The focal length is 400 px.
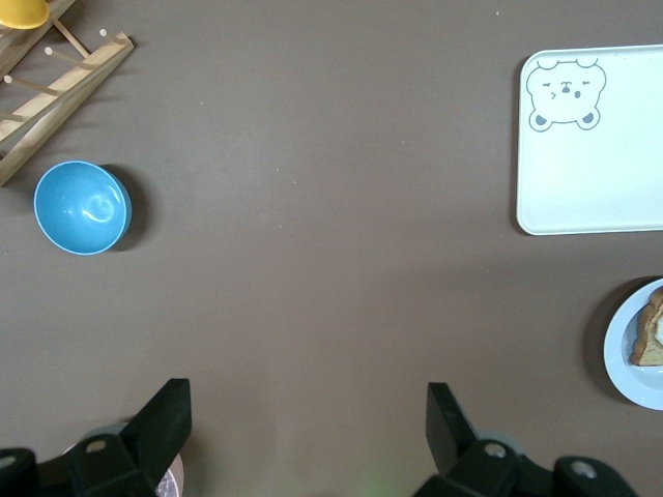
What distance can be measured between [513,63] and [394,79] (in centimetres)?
17.5

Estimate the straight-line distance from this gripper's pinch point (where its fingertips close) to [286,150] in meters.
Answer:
0.497

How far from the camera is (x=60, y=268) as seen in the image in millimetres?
642

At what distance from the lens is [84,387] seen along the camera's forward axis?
67.4 centimetres

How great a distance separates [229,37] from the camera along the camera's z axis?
582 millimetres

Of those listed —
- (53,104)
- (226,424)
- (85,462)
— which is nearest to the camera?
(85,462)

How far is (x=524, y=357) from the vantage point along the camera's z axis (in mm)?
657

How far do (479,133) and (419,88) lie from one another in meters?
0.112

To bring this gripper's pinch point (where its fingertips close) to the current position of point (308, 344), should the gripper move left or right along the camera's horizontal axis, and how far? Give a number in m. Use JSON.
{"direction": "left", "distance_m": 0.033}

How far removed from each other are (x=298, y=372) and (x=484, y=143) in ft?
1.527

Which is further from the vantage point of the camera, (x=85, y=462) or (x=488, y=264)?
(x=488, y=264)

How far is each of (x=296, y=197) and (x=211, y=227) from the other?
142 mm

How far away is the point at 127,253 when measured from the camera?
2.087ft

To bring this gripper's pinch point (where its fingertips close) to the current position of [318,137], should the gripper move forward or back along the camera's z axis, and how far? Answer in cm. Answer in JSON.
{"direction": "forward", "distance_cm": 43.9}

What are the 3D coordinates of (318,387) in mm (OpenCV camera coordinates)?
(-27, 225, 669)

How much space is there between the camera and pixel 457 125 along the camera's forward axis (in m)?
0.598

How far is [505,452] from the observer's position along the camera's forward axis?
104 millimetres

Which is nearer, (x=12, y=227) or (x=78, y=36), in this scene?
(x=78, y=36)

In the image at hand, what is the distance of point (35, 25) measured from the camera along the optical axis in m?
0.533

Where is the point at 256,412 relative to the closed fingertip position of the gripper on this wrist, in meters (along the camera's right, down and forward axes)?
(-0.122, 0.208, 0.514)

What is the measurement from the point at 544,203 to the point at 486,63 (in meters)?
0.227

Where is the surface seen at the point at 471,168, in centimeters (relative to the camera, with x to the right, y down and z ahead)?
(20.8, -12.9, 60.8)

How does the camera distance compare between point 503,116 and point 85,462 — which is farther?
point 503,116

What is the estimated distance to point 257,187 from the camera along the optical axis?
617 mm

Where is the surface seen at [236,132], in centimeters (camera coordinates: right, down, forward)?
(-14.8, -18.3, 60.4)

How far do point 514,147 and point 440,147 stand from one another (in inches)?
4.37

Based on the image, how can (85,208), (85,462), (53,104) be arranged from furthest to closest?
(85,208) → (53,104) → (85,462)
